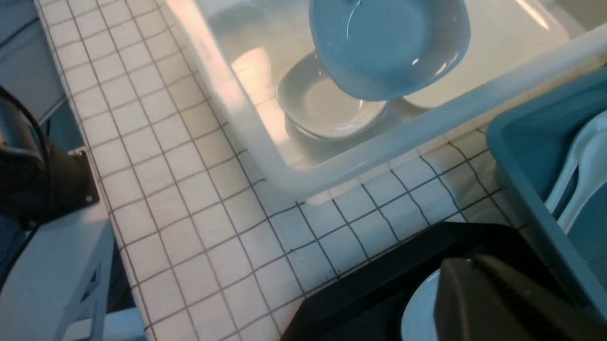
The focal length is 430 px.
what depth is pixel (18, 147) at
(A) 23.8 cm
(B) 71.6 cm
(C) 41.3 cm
(C) 41.3 cm
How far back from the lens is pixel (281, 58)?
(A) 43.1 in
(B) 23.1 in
(B) 23.1 in
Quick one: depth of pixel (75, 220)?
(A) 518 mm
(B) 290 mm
(A) 518 mm
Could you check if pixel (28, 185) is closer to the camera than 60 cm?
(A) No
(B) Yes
(B) Yes
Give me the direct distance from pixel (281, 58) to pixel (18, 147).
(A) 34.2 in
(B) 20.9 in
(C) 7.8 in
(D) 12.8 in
(D) 12.8 in
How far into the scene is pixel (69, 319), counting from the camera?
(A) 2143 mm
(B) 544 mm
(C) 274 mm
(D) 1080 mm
(B) 544 mm
